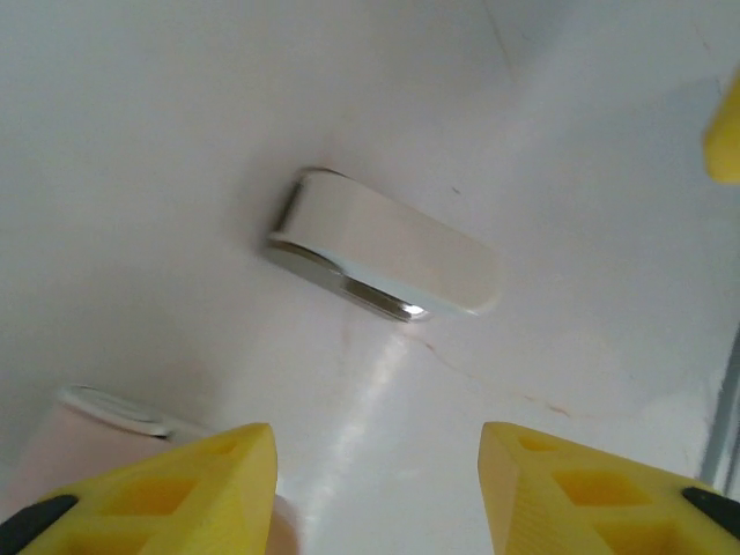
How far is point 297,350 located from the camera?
14.6 cm

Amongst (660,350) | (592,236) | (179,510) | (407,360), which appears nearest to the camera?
(179,510)

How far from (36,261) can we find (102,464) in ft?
0.18

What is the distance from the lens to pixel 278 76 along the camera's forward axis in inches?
5.80

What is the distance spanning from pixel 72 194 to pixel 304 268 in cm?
6.5

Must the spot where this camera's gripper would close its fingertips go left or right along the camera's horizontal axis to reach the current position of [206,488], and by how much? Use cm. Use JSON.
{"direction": "left", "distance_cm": 2.6}

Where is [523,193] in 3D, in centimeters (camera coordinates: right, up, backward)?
(6.6, 3.6, -19.7)

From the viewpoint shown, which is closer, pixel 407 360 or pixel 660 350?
pixel 407 360

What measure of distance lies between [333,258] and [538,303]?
0.11 metres

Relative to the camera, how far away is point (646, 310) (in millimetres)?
235

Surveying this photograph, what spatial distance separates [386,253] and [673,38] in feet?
0.85

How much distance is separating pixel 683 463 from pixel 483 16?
25.0 centimetres

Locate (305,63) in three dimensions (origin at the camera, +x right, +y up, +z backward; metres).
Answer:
(-0.022, 0.072, -0.152)

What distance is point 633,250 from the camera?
0.23 meters

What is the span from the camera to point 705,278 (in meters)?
0.27

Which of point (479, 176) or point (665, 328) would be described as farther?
point (665, 328)

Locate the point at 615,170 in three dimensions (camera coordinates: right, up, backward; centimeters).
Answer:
(12.4, 5.4, -22.9)

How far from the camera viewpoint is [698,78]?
0.27 m

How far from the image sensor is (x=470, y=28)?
0.19 m

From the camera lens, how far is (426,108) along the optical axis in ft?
0.57

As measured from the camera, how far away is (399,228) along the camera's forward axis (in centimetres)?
12.4

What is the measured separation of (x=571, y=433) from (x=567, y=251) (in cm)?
8.2

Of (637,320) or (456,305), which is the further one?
(637,320)

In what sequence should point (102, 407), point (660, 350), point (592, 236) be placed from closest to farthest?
point (102, 407) < point (592, 236) < point (660, 350)

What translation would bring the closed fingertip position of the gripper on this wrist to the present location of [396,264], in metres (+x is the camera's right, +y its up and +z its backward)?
(0.005, 0.038, -0.029)

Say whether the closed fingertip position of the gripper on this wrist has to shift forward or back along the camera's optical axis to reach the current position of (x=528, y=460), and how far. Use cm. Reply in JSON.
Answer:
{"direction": "back", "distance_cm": 2.1}

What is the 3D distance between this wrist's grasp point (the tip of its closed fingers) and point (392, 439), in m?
0.07
